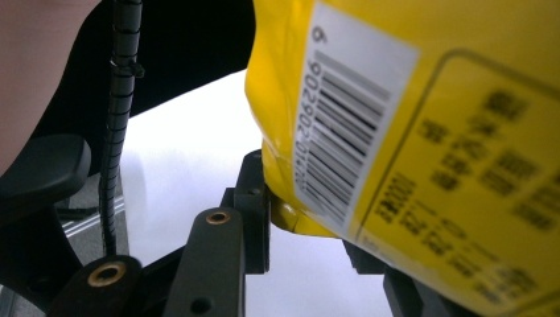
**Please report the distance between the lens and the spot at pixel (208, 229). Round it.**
7 cm

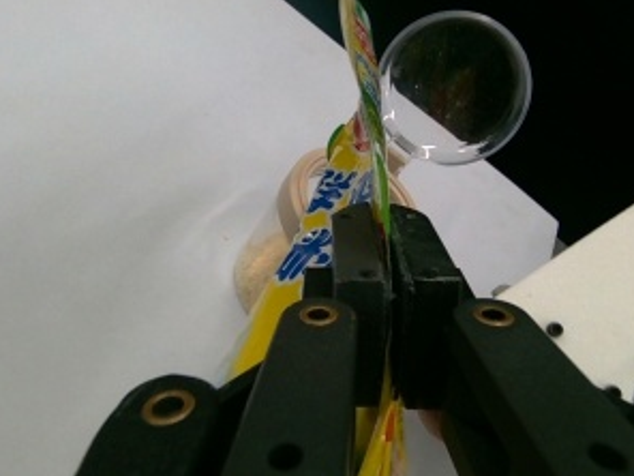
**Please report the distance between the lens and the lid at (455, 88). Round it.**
25 cm

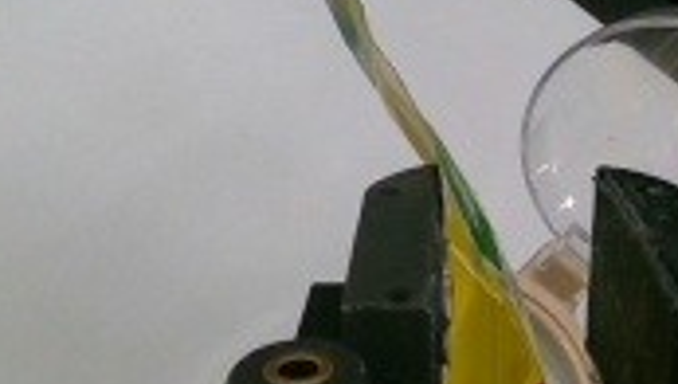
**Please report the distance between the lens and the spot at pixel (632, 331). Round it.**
9 cm

